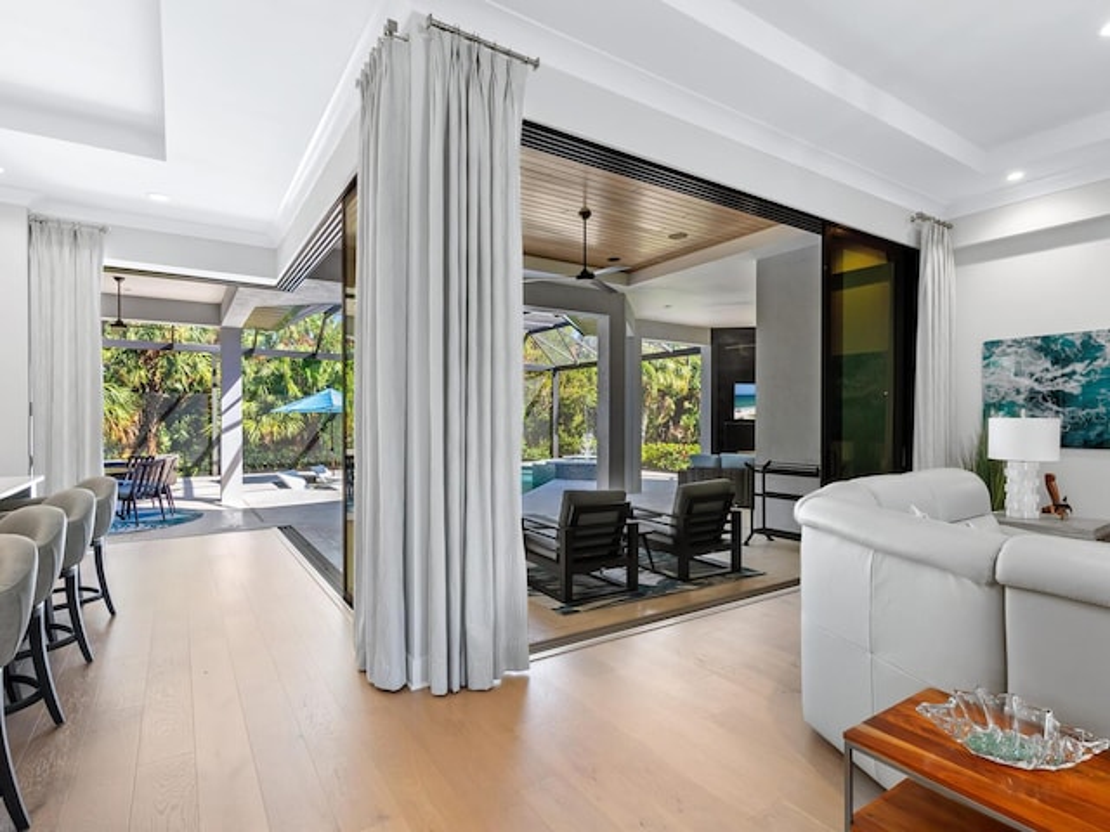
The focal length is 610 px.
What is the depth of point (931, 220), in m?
5.23
